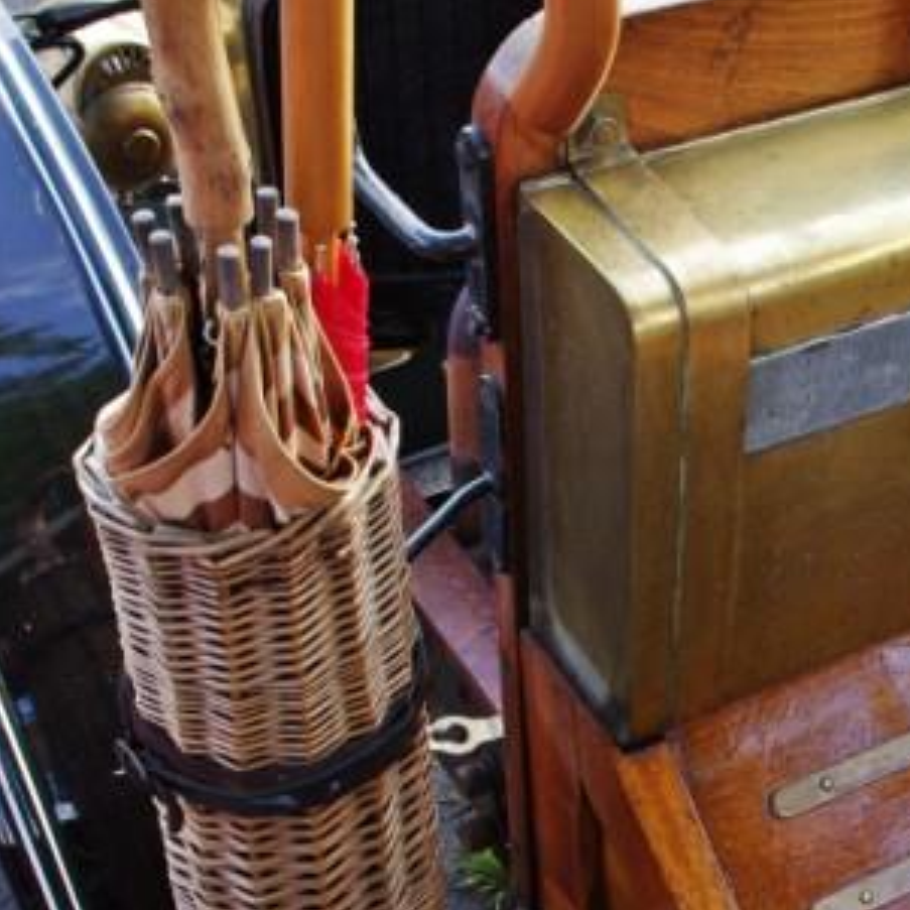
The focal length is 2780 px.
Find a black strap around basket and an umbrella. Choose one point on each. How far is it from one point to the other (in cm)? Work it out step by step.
Black strap around basket: pixel (267, 778), depth ≈ 137.0 cm
Umbrella: pixel (258, 591), depth ≈ 129.0 cm
Offset in the image plane ≈ 9.0 cm
Depth offset = 137.0 − 129.0 = 8.0 cm
Distance = √(offset in the image plane² + depth offset²) = √(9.0² + 8.0²) = 12.0 cm
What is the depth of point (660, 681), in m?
1.446
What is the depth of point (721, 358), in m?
1.312
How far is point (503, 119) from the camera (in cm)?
133.2
